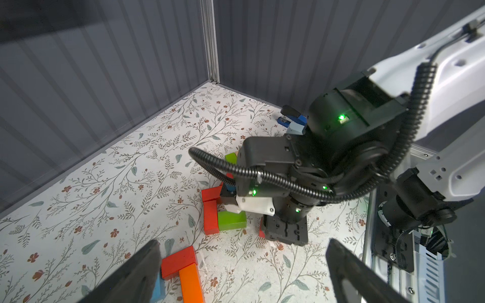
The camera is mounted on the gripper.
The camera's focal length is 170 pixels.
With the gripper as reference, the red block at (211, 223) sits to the left.
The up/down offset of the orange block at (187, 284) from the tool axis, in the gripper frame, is 23.1cm down.
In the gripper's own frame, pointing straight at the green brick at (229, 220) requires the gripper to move down.
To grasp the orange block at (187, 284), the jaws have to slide left.
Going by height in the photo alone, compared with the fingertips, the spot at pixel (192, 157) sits higher.
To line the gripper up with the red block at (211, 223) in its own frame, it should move 6.5cm left and 19.8cm down.
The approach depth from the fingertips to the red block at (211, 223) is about 19.0cm.
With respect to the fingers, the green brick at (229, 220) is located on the left.
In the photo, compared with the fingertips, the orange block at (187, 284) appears lower.
